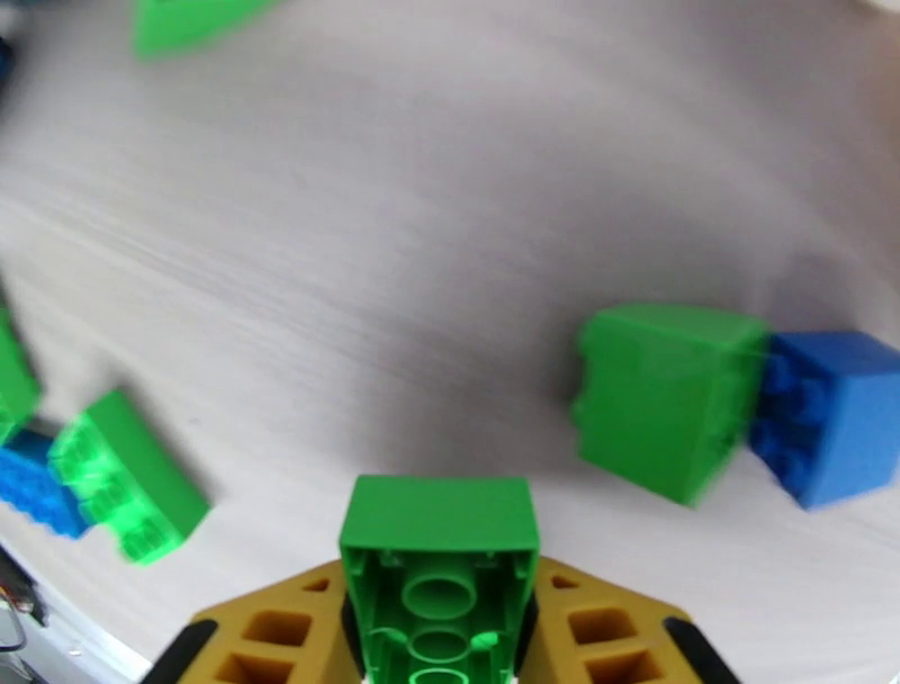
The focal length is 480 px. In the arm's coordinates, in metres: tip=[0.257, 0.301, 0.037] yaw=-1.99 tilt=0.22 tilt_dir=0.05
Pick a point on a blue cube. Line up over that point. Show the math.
Blue cube: at (838, 416)
Spot straight below the gripper: (458, 582)
Offset right in the picture ≈ 0.076 m
Offset up in the picture ≈ 0.039 m
Picture right, in the arm's axes = (cos(yaw), sin(yaw)) = (cos(-1.99), sin(-1.99)) = (-0.407, -0.913)
Picture up, in the arm's axes = (-sin(yaw), cos(yaw)) = (0.913, -0.407)
Move = offset right × picture right + offset up × picture up = 0.076 × (-0.407, -0.913) + 0.039 × (0.913, -0.407) = (0.005, -0.085) m
Target = tip + move = (0.257, 0.301) + (0.005, -0.085) = (0.262, 0.216) m
Length of the move = √(0.005² + (-0.085)²) = 0.085 m
Lined up to begin with (within 0.02 m)? 0.085 ≥ 0.02, so no
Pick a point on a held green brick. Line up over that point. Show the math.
Held green brick: at (439, 540)
Spot straight below the gripper: (458, 582)
Offset right in the picture ≈ -0.002 m
Offset up in the picture ≈ 0.024 m
Picture right, in the arm's axes = (cos(yaw), sin(yaw)) = (cos(-1.99), sin(-1.99)) = (-0.407, -0.913)
Picture up, in the arm's axes = (-sin(yaw), cos(yaw)) = (0.913, -0.407)
Move = offset right × picture right + offset up × picture up = -0.002 × (-0.407, -0.913) + 0.024 × (0.913, -0.407) = (0.023, -0.008) m
Target = tip + move = (0.257, 0.301) + (0.023, -0.008) = (0.280, 0.293) m
Length of the move = √(0.023² + (-0.008)²) = 0.024 m
Lined up to begin with (within 0.02 m)? 0.024 ≥ 0.02, so no
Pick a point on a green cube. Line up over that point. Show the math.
Green cube: at (664, 411)
Spot straight below the gripper: (458, 582)
Offset right in the picture ≈ 0.036 m
Offset up in the picture ≈ 0.039 m
Picture right, in the arm's axes = (cos(yaw), sin(yaw)) = (cos(-1.99), sin(-1.99)) = (-0.407, -0.913)
Picture up, in the arm's axes = (-sin(yaw), cos(yaw)) = (0.913, -0.407)
Move = offset right × picture right + offset up × picture up = 0.036 × (-0.407, -0.913) + 0.039 × (0.913, -0.407) = (0.021, -0.049) m
Target = tip + move = (0.257, 0.301) + (0.021, -0.049) = (0.278, 0.252) m
Length of the move = √(0.021² + (-0.049)²) = 0.053 m
Lined up to begin with (within 0.02 m)? 0.053 ≥ 0.02, so no
